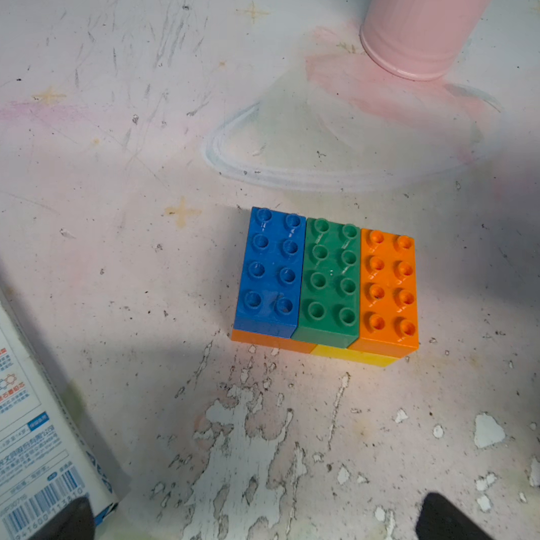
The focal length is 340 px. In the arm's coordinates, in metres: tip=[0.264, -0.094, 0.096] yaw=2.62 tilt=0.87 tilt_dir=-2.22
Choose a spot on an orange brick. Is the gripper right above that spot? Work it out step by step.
Orange brick: at (242, 337)
Spot straight below the gripper: (231, 479)
Error right in the picture ≈ 0.004 m
Error up in the picture ≈ 0.070 m
Picture right, in the arm's axes = (cos(yaw), sin(yaw)) = (cos(2.62), sin(2.62)) = (-0.867, 0.498)
Picture up, in the arm's axes = (-sin(yaw), cos(yaw)) = (-0.498, -0.867)
Move = error right * picture right + error up * picture up = 0.004 * (-0.867, 0.498) + 0.070 * (-0.498, -0.867) = (-0.038, -0.059) m
New position = tip + move = (0.264, -0.094) + (-0.038, -0.059) = (0.226, -0.153) m
Length of the move = sqrt((-0.038)^2 + (-0.059)^2) = 0.070 m
Lined up (within 0.02 m)? 0.070 >= 0.02, so no
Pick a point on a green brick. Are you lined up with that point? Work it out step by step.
Green brick: at (333, 242)
Spot straight below the gripper: (231, 479)
Error right in the picture ≈ 0.052 m
Error up in the picture ≈ 0.115 m
Picture right, in the arm's axes = (cos(yaw), sin(yaw)) = (cos(2.62), sin(2.62)) = (-0.867, 0.498)
Picture up, in the arm's axes = (-sin(yaw), cos(yaw)) = (-0.498, -0.867)
Move = error right * picture right + error up * picture up = 0.052 * (-0.867, 0.498) + 0.115 * (-0.498, -0.867) = (-0.102, -0.074) m
New position = tip + move = (0.264, -0.094) + (-0.102, -0.074) = (0.162, -0.168) m
Length of the move = sqrt((-0.102)^2 + (-0.074)^2) = 0.126 m
Lined up (within 0.02 m)? 0.126 >= 0.02, so no
